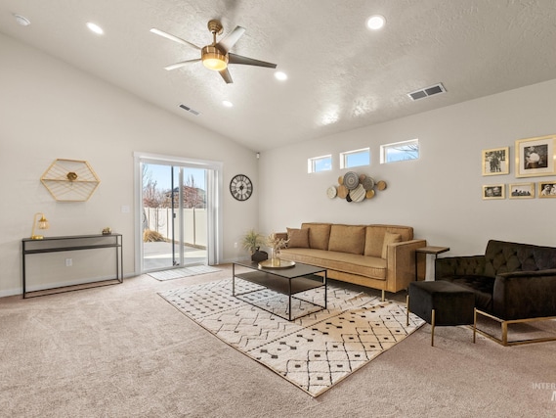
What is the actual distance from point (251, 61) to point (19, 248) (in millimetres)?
4485

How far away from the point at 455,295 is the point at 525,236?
1.64 m

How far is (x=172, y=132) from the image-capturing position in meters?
6.03

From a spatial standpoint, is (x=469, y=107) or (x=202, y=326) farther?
(x=469, y=107)

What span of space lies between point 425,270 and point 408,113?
2405mm

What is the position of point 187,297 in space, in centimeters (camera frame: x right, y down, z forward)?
(-130, 126, 420)

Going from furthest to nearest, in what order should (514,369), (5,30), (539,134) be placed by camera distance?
(5,30) → (539,134) → (514,369)

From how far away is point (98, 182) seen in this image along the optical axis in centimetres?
517

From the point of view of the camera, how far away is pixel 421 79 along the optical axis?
3.54m

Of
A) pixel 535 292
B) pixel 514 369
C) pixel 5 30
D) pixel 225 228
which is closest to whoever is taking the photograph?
pixel 514 369

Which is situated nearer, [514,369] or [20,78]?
[514,369]

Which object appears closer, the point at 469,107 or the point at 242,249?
the point at 469,107

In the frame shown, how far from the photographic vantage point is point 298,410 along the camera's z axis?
1805mm

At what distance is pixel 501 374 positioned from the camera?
2123 millimetres

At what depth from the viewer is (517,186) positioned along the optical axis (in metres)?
3.43

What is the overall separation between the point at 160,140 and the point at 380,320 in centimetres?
513

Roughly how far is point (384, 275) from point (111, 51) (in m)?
5.00

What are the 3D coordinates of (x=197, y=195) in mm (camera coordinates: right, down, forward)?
(-1776, -306, 6513)

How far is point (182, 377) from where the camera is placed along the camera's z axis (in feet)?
7.26

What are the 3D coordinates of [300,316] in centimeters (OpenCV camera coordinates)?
(27, 126, 337)

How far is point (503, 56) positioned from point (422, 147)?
1564 mm

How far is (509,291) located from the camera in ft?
8.36

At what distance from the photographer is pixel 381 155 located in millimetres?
4891
